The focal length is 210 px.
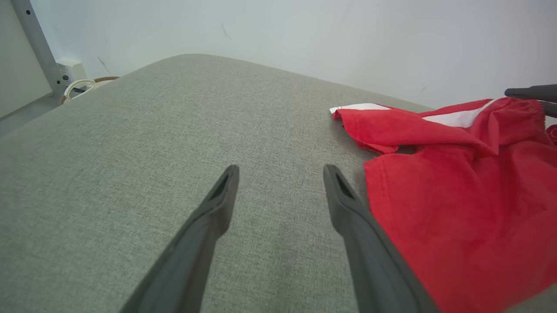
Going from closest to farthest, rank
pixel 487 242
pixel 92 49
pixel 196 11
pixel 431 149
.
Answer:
pixel 487 242 → pixel 431 149 → pixel 196 11 → pixel 92 49

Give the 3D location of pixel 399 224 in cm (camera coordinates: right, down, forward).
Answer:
(9.3, 4.6, 16.0)

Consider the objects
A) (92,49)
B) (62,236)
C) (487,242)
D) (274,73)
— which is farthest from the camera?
(92,49)

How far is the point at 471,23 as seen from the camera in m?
0.442

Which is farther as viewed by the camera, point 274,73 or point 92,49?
point 92,49

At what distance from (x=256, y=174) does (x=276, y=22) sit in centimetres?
50.0

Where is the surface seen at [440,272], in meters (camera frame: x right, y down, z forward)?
(0.113, 0.075, 0.140)

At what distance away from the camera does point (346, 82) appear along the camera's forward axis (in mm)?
574

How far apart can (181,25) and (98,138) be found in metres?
0.530

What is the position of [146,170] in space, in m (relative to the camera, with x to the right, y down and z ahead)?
(-0.116, 0.005, 0.182)

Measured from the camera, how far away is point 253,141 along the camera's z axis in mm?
219

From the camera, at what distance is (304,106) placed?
287mm

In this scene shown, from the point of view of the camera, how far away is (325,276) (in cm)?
14.5

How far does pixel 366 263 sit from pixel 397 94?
62.5 centimetres

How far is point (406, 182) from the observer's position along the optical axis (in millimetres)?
174

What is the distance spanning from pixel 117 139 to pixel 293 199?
18.3 cm

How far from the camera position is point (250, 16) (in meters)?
0.530

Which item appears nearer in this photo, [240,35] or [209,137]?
[209,137]

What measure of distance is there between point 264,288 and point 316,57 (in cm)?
56.7

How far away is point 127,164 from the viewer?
0.601ft

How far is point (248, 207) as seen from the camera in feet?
0.559

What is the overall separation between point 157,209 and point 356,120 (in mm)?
204

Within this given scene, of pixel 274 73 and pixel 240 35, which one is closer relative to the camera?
pixel 274 73
